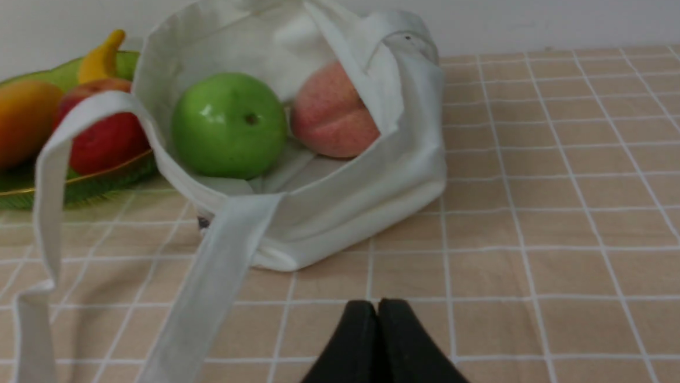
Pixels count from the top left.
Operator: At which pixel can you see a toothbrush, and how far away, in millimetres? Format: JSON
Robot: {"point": null, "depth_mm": null}
Operator: In this picture, how far from the camera is the spot at (359, 332)? Give it in millimetres. Format: JSON
Robot: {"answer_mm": 97}
Operator: Who is nearer to the camera, the bag at (348, 206) or the spot at (585, 84)? Format: JSON
Robot: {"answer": "bag at (348, 206)"}
